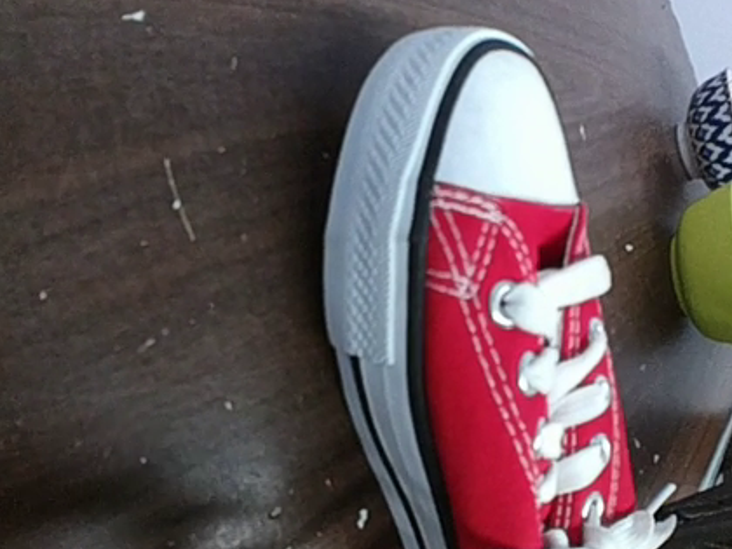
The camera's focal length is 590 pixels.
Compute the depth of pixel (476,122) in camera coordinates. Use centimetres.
Approx. 12.6cm.
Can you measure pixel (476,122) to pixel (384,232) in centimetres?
Approx. 3.3cm.
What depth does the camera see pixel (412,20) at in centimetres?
Approx. 18.9cm.
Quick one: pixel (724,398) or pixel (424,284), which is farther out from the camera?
Pixel (724,398).
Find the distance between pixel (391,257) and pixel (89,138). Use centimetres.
Approx. 6.7cm.
